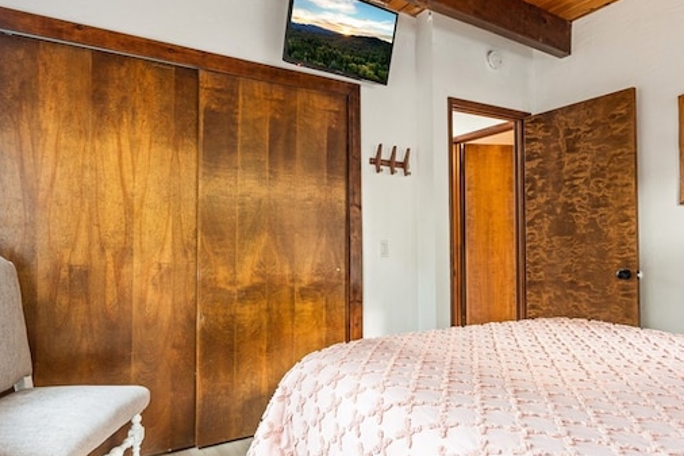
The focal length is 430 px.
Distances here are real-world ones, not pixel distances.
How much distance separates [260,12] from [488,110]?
1.82 metres

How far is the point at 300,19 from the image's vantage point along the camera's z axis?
7.93 feet

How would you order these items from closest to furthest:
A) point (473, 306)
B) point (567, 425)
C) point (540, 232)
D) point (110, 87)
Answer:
point (567, 425)
point (110, 87)
point (540, 232)
point (473, 306)

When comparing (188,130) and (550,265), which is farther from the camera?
(550,265)

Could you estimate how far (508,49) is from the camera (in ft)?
11.1

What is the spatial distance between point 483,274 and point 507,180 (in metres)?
0.98

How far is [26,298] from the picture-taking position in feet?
6.31

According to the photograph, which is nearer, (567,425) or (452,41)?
(567,425)

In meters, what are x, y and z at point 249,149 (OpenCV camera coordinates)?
(-0.53, -0.45, 2.46)

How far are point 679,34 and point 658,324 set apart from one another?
1.77 metres

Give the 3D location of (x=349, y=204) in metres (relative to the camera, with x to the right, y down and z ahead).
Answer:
(0.05, -0.15, 2.77)

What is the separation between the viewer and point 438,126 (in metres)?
3.01

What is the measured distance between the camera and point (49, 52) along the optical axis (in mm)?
1974

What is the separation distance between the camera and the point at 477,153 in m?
4.34

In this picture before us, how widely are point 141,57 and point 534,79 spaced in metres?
2.92

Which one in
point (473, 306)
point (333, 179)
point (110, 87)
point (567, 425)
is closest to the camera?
point (567, 425)

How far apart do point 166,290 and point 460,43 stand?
2.61m

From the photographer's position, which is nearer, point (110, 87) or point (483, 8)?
point (110, 87)

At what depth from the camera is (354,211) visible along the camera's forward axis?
2.78 metres

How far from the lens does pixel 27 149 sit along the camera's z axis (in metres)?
1.93

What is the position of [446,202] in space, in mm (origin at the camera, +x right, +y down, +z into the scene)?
(739, -182, 3032)

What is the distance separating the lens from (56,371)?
77.9 inches

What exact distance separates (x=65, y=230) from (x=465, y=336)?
187cm
